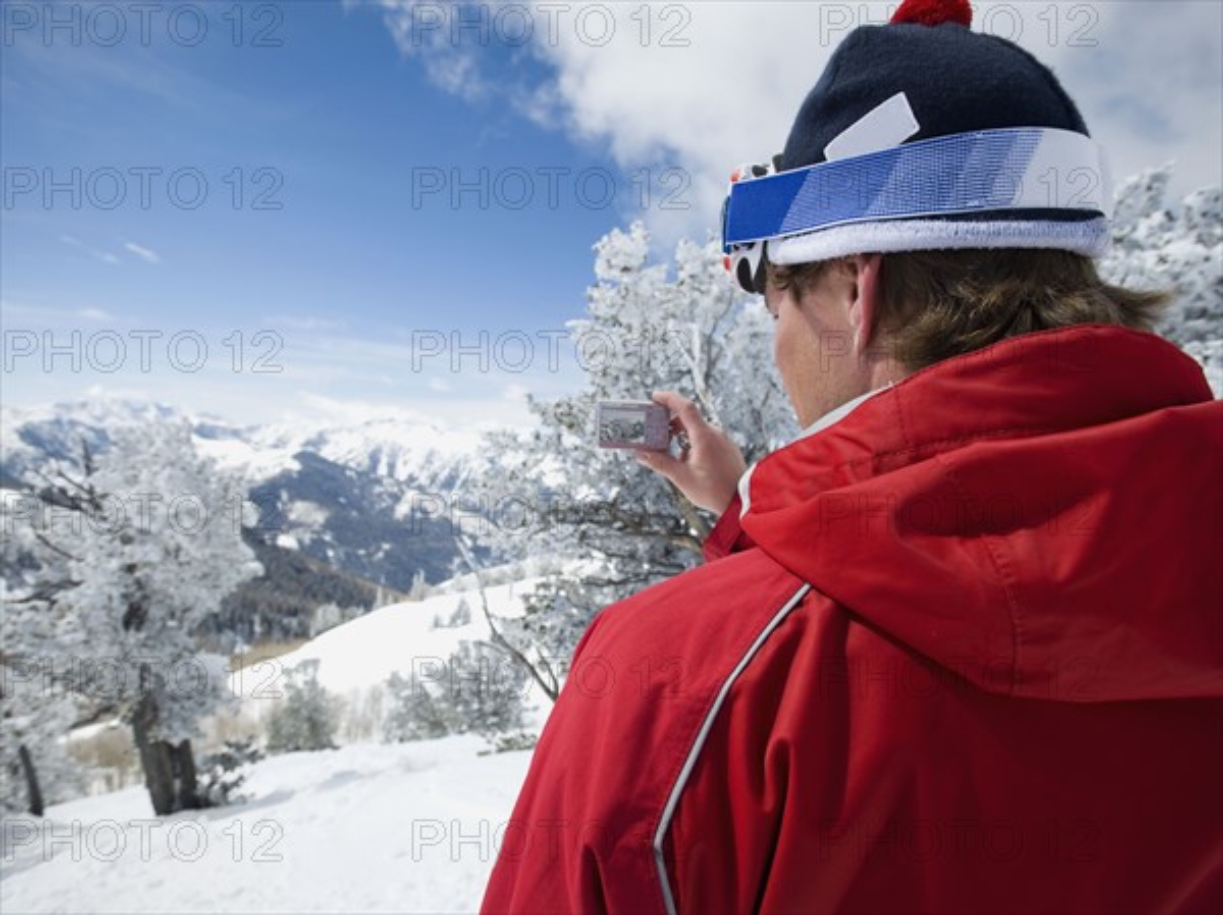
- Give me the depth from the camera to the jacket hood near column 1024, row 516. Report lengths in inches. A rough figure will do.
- The camera is 19 inches from the jacket hood near column 1024, row 516.
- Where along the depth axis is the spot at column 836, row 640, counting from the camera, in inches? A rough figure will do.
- The camera is 20 inches from the spot at column 836, row 640.
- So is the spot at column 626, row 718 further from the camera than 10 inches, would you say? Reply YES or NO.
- YES
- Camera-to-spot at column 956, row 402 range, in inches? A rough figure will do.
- Around 20 inches.
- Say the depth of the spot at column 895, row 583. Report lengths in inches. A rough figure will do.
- The camera is 19 inches from the spot at column 895, row 583.
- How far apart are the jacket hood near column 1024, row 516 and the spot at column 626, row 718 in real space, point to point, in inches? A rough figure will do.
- Around 11 inches.
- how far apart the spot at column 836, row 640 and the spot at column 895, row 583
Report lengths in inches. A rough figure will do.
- ~2 inches
